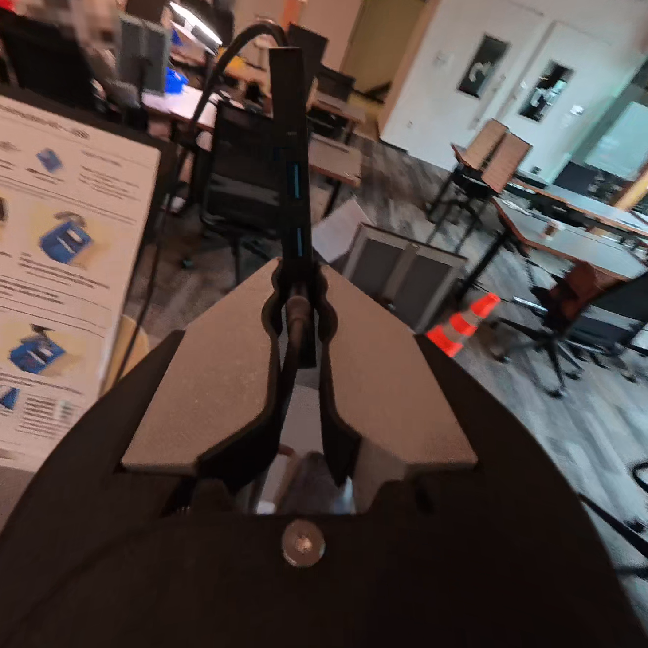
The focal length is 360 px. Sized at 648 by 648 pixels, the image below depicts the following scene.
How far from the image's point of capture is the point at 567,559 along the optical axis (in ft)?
0.188

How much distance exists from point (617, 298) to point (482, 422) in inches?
103.42

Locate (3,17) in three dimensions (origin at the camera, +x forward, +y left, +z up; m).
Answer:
(1.466, 1.501, 1.444)

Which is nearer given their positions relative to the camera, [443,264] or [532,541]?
[532,541]

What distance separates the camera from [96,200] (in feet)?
1.357

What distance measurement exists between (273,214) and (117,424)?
78.23 inches

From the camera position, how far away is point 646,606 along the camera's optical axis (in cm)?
167.0

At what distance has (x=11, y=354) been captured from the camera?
444mm

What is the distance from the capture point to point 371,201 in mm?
4090

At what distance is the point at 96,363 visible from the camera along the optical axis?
463mm

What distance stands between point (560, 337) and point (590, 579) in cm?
267.5

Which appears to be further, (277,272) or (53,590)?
(277,272)

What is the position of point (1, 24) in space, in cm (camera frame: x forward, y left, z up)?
(149.5, 154.2, 143.4)

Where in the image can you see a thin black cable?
(198, 111)

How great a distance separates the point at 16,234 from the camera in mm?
415

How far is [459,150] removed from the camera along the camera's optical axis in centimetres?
397.2

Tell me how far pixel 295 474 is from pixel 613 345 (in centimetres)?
257.4

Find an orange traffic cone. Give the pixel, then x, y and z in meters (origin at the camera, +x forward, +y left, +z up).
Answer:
[465,323], at (1.706, -0.649, 0.017)

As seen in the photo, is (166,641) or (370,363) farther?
(370,363)
